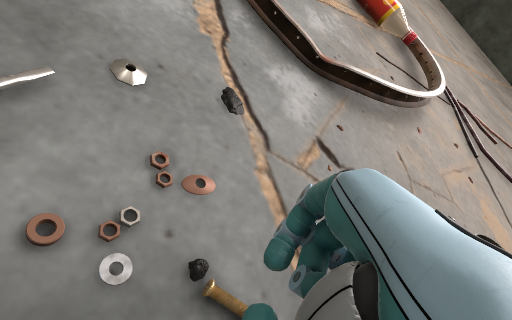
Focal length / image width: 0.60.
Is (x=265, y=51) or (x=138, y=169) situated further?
(x=265, y=51)

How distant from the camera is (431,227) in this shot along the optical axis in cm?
8.9

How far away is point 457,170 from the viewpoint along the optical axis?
0.529 metres

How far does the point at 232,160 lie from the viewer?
26.1 centimetres

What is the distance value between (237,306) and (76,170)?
0.128 meters

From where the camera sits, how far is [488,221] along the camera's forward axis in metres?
0.487

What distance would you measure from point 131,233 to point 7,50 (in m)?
0.147

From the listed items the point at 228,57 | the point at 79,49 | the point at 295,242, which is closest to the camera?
the point at 295,242

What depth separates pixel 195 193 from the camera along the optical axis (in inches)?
8.78

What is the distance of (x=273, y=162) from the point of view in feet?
0.943

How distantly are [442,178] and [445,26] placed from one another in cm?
116.9

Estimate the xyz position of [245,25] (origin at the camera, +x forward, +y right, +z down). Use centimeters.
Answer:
(39.3, -1.3, -17.0)

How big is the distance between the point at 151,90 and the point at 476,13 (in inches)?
76.71

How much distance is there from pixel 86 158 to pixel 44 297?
8.1 centimetres

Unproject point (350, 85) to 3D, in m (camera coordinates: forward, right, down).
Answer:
(0.440, 0.134, -0.106)

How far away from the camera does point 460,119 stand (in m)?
0.680

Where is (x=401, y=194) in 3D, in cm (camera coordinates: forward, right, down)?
(11.0, 5.1, 1.2)

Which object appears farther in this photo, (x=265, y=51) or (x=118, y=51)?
(x=265, y=51)

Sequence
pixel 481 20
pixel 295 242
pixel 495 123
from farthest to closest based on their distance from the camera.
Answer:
pixel 481 20, pixel 495 123, pixel 295 242

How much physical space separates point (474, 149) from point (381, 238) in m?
0.664

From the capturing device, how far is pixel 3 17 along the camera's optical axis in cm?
21.5

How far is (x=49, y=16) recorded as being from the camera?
0.236 m

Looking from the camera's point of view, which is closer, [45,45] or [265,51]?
[45,45]
